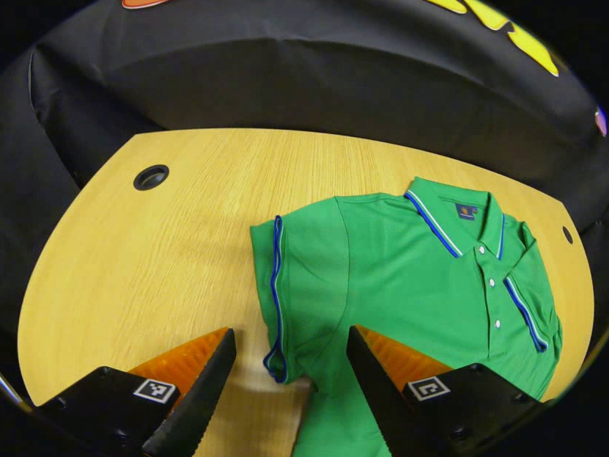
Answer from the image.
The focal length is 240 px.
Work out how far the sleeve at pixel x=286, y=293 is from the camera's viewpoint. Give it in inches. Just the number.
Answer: 7.0
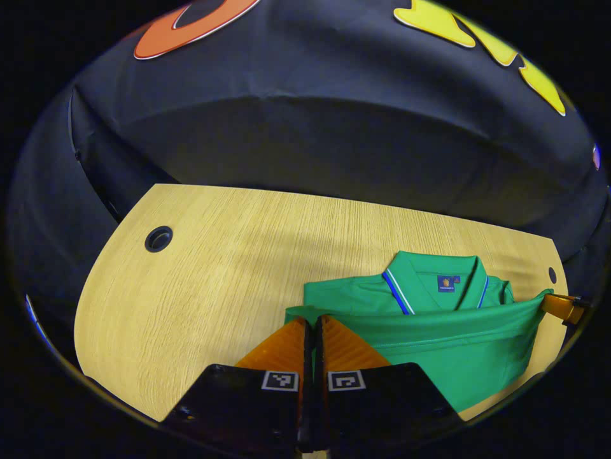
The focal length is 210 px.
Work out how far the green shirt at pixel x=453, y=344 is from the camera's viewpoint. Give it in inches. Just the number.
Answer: 6.1
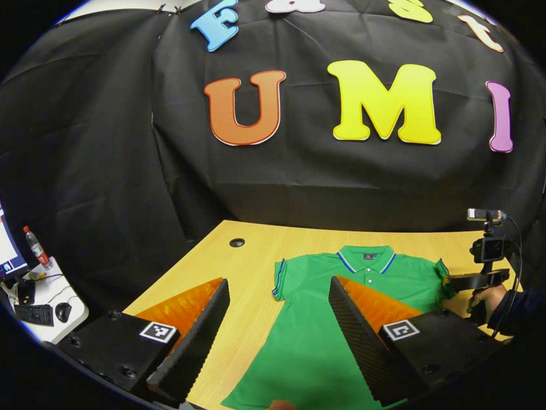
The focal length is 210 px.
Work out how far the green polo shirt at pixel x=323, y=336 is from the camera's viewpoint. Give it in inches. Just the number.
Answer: 11.9
